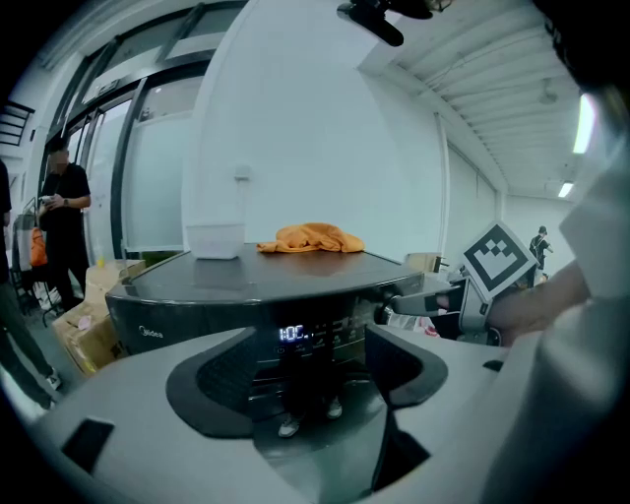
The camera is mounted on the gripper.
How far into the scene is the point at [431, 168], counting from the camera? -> 116 centimeters
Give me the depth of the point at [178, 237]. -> 96 centimeters
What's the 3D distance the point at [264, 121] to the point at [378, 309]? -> 114 centimeters
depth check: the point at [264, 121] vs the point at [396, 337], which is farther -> the point at [264, 121]
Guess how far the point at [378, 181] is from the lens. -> 103 centimeters
